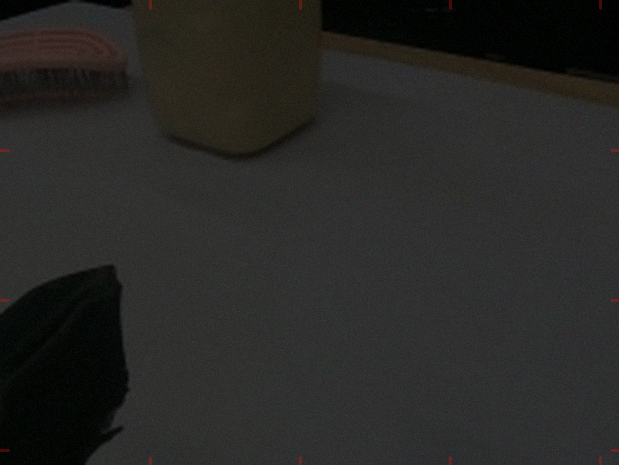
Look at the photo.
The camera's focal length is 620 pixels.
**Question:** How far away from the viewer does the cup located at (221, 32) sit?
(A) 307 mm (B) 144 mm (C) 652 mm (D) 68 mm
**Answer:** (A) 307 mm

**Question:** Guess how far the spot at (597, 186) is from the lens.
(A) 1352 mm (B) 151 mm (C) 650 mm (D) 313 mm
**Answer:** (D) 313 mm

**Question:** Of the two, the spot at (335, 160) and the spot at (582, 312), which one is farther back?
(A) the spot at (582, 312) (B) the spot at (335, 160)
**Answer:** (B) the spot at (335, 160)

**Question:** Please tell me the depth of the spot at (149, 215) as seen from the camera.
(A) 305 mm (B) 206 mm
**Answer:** (A) 305 mm

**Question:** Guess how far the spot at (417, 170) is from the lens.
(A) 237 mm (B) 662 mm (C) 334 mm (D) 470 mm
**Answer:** (C) 334 mm

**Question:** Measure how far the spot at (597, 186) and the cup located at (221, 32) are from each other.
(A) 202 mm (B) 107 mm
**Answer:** (A) 202 mm

